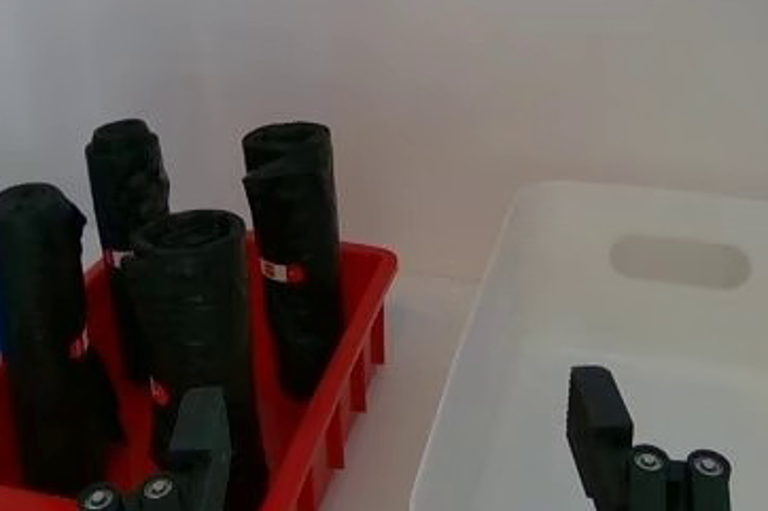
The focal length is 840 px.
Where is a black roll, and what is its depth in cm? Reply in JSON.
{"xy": [64, 401], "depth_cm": 39.1}
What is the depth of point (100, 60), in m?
0.639
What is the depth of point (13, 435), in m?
0.416
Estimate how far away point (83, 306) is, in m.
0.389
